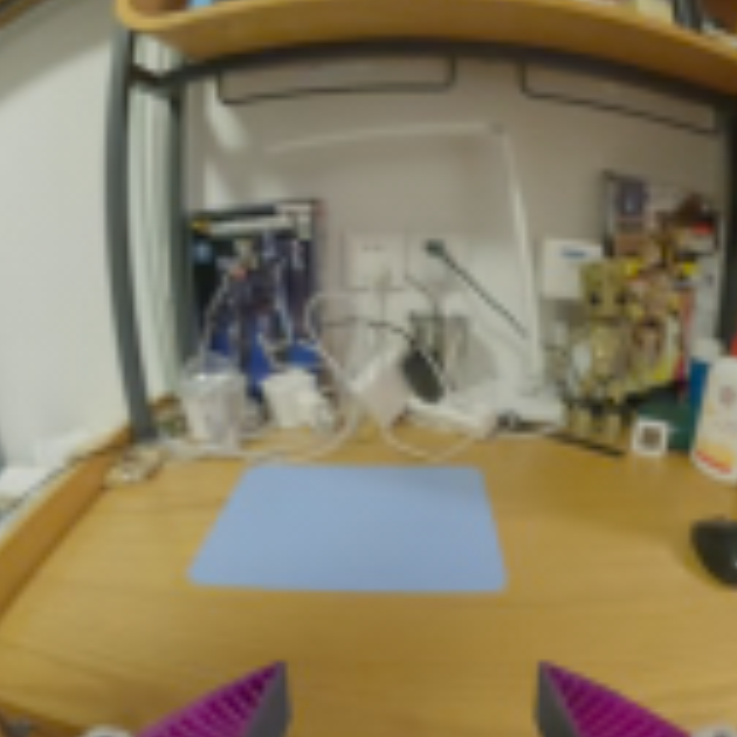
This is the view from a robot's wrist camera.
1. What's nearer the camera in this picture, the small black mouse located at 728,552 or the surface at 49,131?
the small black mouse located at 728,552
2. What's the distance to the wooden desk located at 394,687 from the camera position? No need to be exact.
277 millimetres
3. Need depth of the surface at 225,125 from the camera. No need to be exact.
727 millimetres
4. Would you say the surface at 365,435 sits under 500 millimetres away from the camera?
no
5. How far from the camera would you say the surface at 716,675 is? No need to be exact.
241 millimetres
